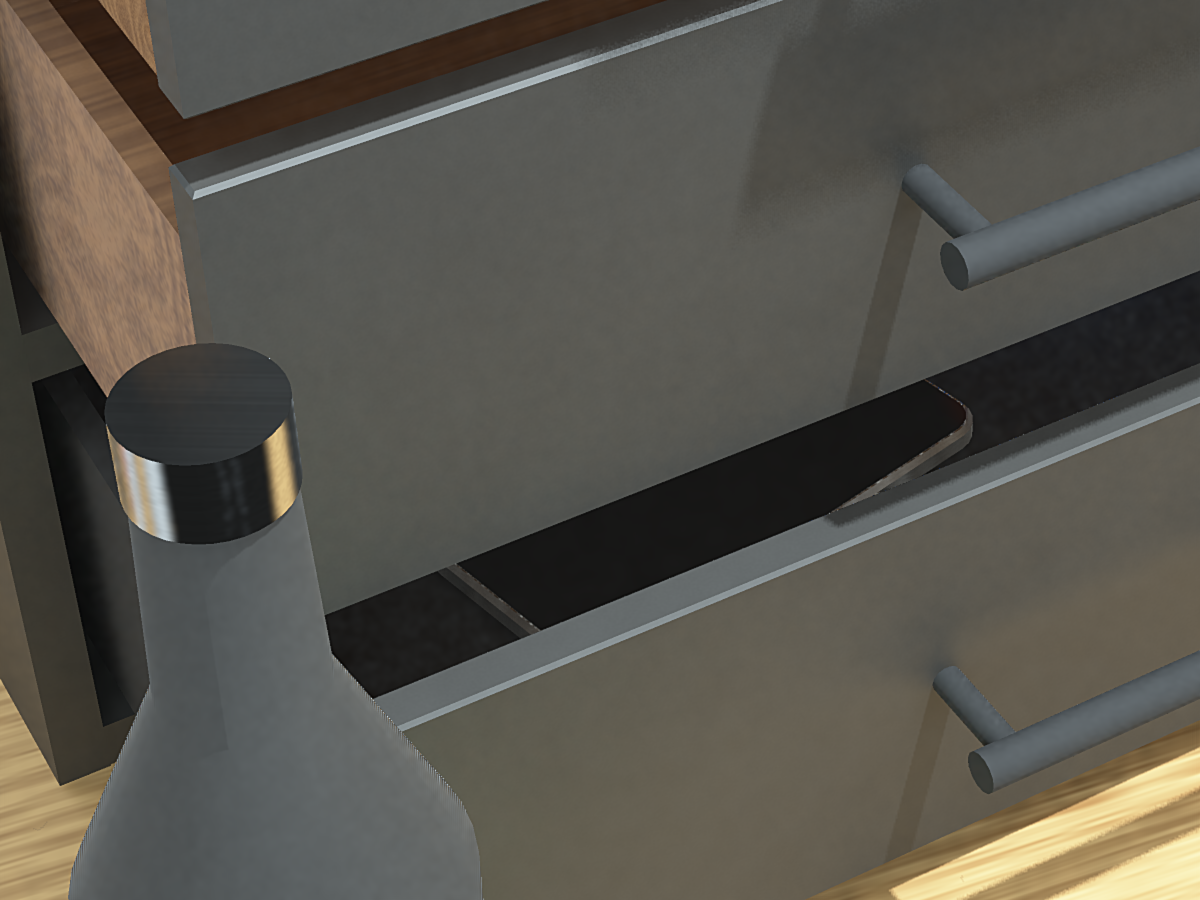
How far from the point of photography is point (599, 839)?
2.353ft

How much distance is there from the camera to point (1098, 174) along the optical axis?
0.699 metres

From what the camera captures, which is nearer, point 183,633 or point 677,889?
point 183,633

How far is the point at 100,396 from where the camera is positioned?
90.0 cm

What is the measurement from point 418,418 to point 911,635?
0.154m

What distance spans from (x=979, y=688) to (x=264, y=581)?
0.301m

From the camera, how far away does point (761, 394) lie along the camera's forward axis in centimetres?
68.7

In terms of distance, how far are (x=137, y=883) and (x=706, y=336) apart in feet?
0.643

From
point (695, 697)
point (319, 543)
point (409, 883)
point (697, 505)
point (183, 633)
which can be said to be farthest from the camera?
point (697, 505)

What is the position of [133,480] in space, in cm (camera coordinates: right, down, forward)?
(-7.4, 0.5, 48.4)

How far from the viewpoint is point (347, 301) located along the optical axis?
0.610 m

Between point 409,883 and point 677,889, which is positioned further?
point 677,889

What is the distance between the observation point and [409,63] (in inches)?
32.05

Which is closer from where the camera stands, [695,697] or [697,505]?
[695,697]

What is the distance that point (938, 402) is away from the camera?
901 millimetres

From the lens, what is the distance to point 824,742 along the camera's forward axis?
73.8cm

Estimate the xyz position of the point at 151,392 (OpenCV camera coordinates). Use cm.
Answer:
(-7.2, -0.9, 49.1)

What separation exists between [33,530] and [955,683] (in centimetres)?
23.6

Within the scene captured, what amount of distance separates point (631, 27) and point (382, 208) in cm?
6.3

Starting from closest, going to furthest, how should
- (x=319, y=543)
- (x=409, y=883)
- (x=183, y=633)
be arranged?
(x=183, y=633)
(x=409, y=883)
(x=319, y=543)

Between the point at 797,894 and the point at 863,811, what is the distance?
28 millimetres

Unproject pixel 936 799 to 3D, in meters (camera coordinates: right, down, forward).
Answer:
(0.086, 0.089, 0.776)

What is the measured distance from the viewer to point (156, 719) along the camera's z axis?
526 mm
